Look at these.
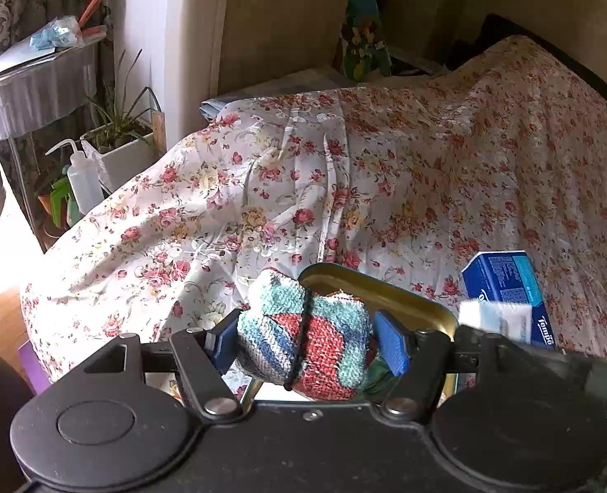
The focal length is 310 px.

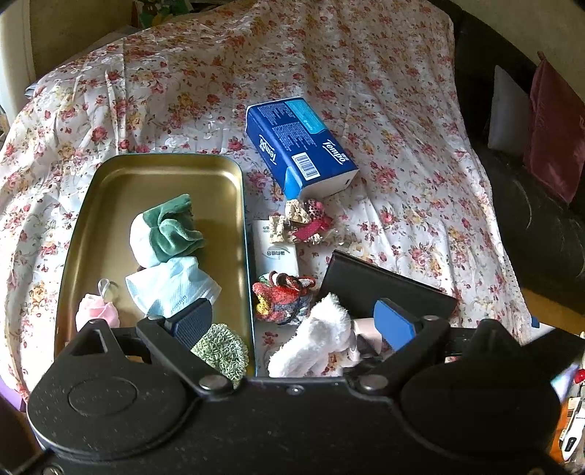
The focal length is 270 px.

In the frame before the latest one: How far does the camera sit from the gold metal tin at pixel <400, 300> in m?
0.343 m.
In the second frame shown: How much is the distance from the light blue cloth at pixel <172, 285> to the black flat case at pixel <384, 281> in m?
0.216 m.
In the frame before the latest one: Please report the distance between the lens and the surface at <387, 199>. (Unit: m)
0.382 m.
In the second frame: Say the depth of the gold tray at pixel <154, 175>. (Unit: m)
0.328 m.
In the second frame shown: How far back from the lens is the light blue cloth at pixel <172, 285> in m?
0.224 m.
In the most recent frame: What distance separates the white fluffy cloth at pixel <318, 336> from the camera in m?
0.243 m.
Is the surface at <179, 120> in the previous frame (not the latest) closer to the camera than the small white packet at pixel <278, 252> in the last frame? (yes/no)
No.
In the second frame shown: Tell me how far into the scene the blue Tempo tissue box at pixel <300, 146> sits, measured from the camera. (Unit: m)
0.335 m.
